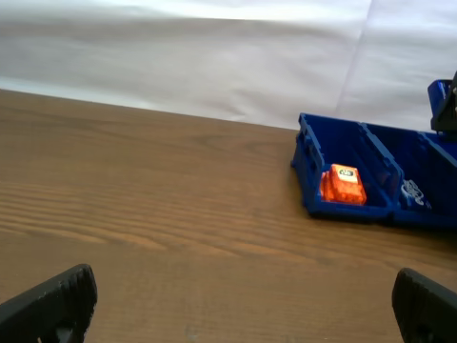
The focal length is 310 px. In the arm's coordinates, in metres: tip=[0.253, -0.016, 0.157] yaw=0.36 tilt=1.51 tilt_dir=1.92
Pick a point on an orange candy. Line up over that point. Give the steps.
Orange candy: pixel (343, 190)
Going straight down, the gripper lands: below the image
Error right in the image ≈ 0.134 m
Error up in the image ≈ 0.262 m
Image right, in the arm's axes = (cos(yaw), sin(yaw)) = (cos(0.36), sin(0.36)) = (0.936, 0.352)
Image up, in the arm's axes = (-sin(yaw), cos(yaw)) = (-0.352, 0.936)
Move = error right · image right + error up · image up = 0.134 · (0.936, 0.352) + 0.262 · (-0.352, 0.936) = (0.033, 0.292) m
Target = tip + move = (0.253, -0.016) + (0.033, 0.292) = (0.286, 0.276) m
Length of the move = √(0.033² + 0.292²) = 0.294 m
Lined up before the move (within 0.02 m)? 0.294 ≥ 0.02, so no
